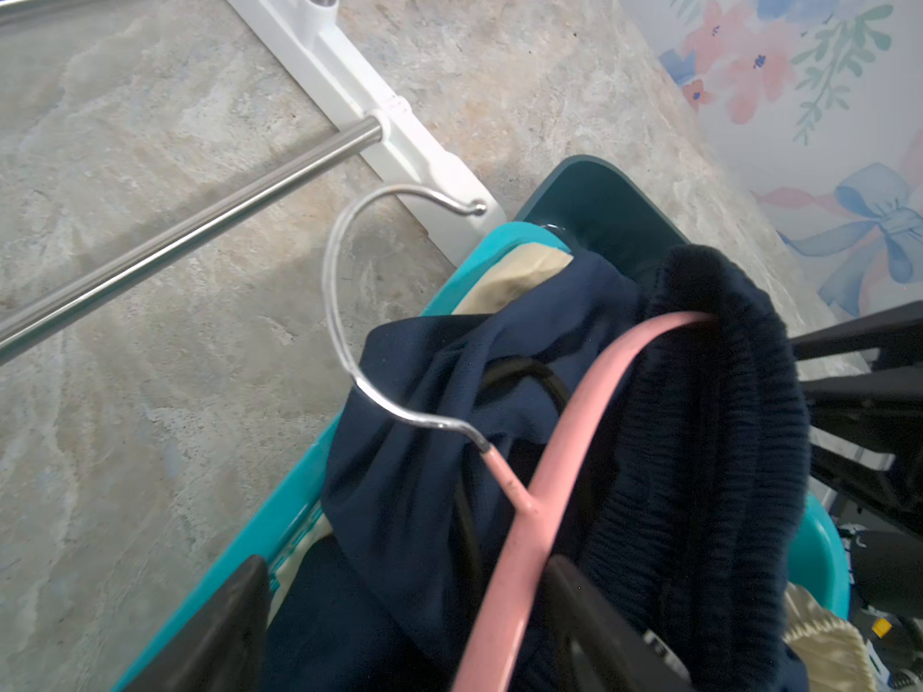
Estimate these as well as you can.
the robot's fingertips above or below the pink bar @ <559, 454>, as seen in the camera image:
Below.
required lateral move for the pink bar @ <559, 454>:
Right.
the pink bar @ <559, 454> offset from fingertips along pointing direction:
2 centimetres.
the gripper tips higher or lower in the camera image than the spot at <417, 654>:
Higher.
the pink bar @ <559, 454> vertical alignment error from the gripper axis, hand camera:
Up 2 centimetres.
